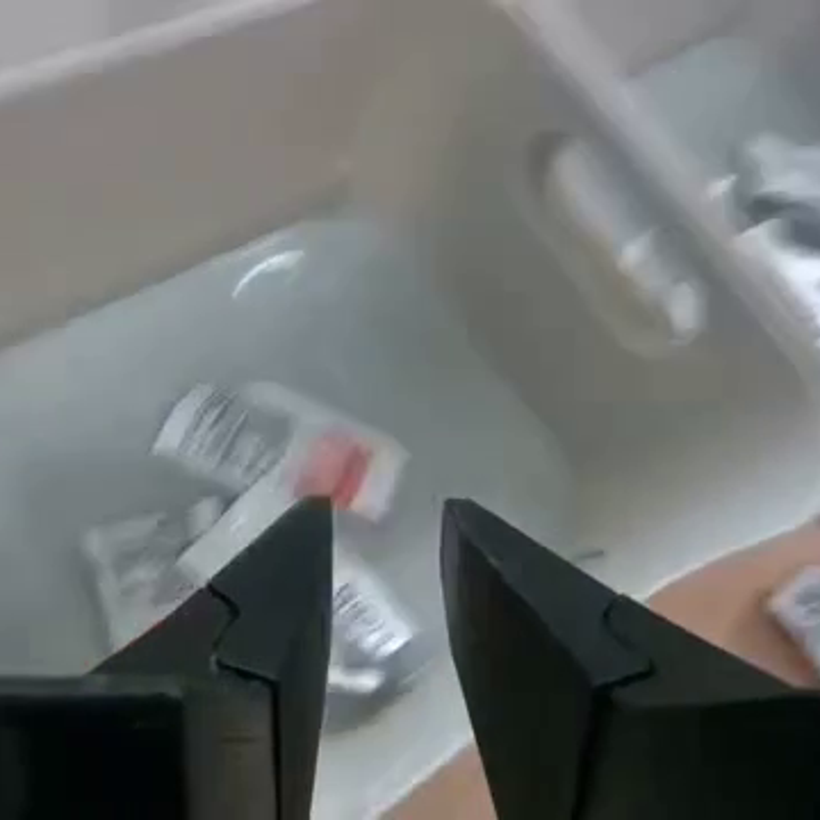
TCP correction for the grey tray located at [3, 272] (inches; use signs: + is right and down) = [-3, -1]
the grey tray located at [3, 272] distance to camera (inches) = 6
